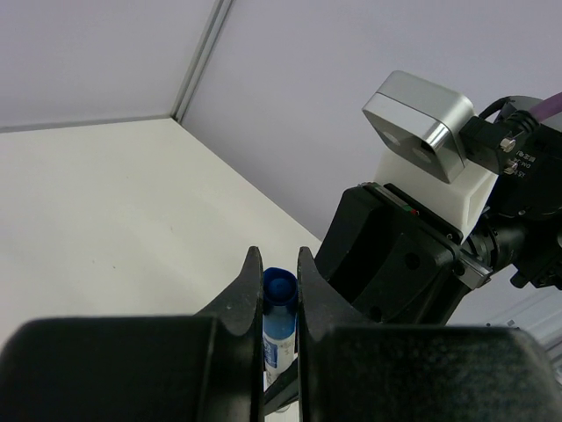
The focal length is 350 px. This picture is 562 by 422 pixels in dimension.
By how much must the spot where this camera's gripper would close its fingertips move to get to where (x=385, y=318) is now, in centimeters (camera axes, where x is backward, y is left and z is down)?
(-1.2, -4.9, 3.1)

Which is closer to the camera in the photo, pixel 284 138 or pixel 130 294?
pixel 130 294

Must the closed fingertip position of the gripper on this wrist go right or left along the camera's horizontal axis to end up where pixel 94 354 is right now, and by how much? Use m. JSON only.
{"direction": "left", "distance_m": 0.017}

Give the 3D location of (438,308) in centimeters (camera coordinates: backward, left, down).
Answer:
(-17.2, -7.7, 4.8)

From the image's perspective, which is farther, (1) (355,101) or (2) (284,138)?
(2) (284,138)

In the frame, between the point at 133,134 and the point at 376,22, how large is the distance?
21.16 inches

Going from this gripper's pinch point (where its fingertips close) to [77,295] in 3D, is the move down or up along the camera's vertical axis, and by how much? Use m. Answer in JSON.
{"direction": "down", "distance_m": 0.079}

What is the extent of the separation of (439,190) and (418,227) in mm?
20

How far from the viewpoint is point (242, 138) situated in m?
0.857

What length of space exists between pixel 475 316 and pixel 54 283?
800mm

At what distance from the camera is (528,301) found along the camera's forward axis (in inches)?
27.82

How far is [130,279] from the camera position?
17.82 inches

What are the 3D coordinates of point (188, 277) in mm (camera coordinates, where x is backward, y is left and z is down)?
(-505, 143, 95)

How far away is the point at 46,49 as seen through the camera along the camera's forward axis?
530mm

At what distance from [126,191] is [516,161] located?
552mm

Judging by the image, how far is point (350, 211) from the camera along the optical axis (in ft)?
0.591

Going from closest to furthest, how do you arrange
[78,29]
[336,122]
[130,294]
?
[130,294], [78,29], [336,122]

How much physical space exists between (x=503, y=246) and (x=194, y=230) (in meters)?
0.476

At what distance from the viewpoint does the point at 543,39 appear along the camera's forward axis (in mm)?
572

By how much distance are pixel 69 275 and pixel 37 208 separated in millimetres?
118

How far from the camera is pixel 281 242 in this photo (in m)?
0.701

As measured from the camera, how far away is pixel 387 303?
161 mm

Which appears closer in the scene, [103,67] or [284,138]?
[103,67]

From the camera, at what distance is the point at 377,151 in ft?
2.415

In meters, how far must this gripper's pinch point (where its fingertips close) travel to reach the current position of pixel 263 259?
0.022

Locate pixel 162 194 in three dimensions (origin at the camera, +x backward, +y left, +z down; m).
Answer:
(-0.617, 0.221, -0.032)

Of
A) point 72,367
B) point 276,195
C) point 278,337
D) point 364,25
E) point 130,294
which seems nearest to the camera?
point 72,367
